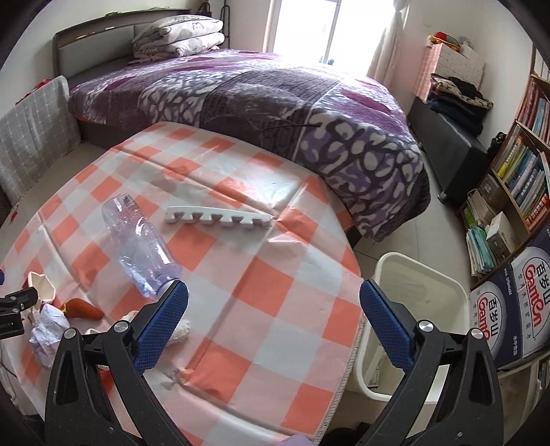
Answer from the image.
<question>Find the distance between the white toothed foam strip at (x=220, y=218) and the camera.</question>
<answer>28.1 centimeters.</answer>
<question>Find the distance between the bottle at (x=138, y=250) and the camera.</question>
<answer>19.3 centimeters.</answer>
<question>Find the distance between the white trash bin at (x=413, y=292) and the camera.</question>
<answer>32.6 centimeters.</answer>
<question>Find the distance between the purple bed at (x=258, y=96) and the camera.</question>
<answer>42.8 centimeters.</answer>
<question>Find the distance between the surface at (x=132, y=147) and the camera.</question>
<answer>37.7 centimeters.</answer>
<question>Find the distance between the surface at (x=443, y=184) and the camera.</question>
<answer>89.2 centimeters.</answer>
